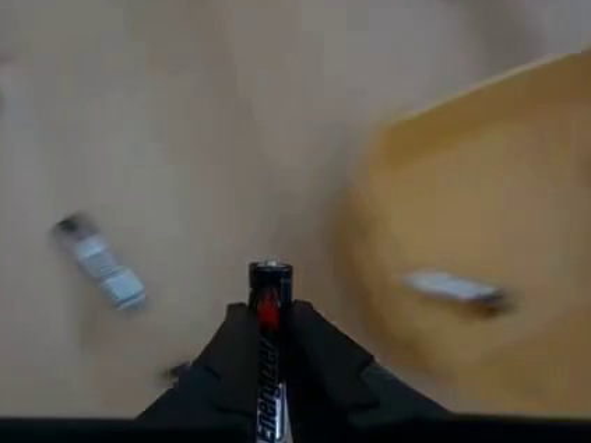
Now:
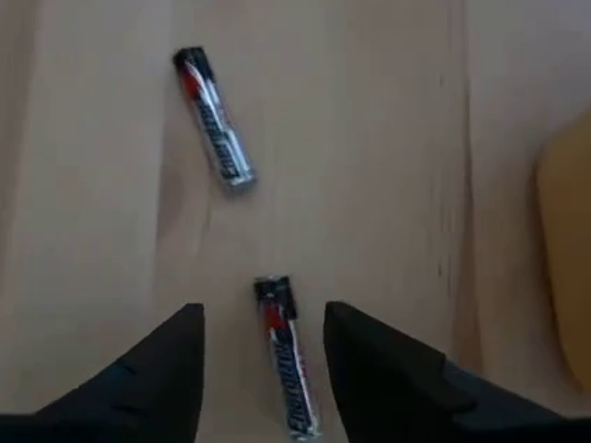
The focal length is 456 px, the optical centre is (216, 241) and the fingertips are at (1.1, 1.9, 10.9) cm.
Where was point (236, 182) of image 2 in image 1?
[123, 307]
